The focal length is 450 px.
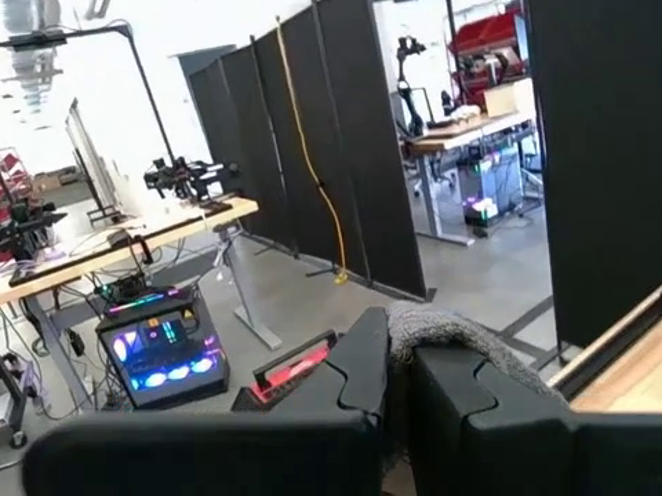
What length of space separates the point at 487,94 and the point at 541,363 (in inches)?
113.27

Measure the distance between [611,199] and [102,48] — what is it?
10.400 feet

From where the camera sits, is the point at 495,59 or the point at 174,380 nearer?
the point at 174,380

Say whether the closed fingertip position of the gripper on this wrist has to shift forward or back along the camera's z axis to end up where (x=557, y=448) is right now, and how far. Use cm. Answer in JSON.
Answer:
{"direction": "back", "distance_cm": 7.2}

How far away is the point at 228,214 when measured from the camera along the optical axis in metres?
2.478

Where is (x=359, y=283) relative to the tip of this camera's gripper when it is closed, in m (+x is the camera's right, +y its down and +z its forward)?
(0.204, 0.245, 3.269)

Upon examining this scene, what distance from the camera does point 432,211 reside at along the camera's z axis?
4.056 meters

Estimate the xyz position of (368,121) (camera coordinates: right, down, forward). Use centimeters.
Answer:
(22.2, -72.5, 256.5)

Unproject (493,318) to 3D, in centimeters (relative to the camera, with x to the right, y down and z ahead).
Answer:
(93.9, 41.0, 253.1)

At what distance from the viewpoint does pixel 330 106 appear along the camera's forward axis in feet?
9.280

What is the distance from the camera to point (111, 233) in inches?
101.79

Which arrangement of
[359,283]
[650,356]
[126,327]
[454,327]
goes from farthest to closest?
[359,283] > [126,327] > [650,356] > [454,327]

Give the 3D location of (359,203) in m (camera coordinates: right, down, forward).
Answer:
(0.192, -0.297, 2.964)

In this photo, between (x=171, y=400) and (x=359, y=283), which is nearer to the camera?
(x=171, y=400)

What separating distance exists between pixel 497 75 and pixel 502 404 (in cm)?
458.2

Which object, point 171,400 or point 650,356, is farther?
point 171,400

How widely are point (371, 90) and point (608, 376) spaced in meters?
2.148

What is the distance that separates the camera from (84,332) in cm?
267.3

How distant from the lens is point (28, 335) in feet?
8.275

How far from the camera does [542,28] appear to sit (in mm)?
1376

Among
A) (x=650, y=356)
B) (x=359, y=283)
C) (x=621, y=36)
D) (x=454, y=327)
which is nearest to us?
(x=454, y=327)

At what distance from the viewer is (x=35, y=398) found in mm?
2560

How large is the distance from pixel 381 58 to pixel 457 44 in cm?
215.9

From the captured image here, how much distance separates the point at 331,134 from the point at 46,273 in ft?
5.820

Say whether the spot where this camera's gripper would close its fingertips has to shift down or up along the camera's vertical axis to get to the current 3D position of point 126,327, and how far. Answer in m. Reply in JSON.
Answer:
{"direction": "down", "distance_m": 0.376}

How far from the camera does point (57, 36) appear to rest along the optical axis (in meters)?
2.912

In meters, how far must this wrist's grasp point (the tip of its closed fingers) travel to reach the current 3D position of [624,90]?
1.457
